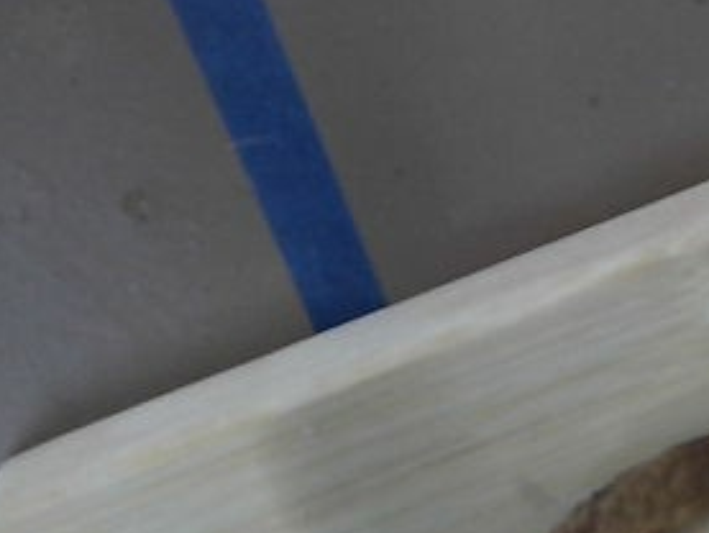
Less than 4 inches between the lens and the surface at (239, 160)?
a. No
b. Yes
a
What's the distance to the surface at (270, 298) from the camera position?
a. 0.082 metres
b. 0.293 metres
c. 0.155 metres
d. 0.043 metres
c
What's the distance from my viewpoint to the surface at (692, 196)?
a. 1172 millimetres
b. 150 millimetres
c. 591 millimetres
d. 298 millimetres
b
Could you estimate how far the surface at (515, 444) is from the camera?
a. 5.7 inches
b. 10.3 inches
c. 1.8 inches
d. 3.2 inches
a
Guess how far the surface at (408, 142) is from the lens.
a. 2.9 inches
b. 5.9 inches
b
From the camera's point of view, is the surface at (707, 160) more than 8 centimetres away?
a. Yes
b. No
a
